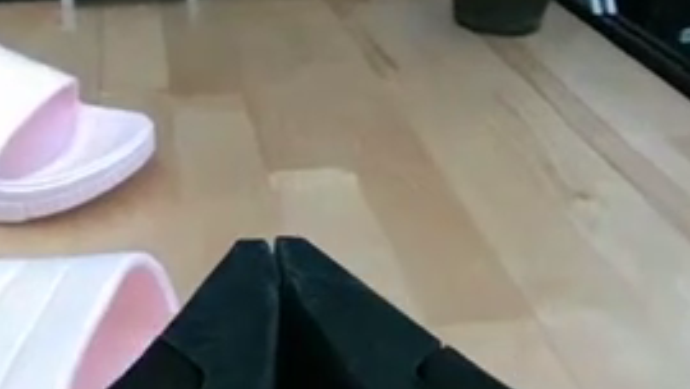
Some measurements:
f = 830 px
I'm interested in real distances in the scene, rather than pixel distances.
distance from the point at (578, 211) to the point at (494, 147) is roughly 2.8 in
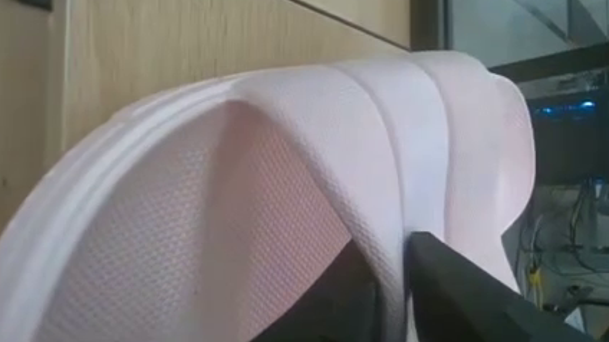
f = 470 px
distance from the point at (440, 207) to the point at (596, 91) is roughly 110.7 in
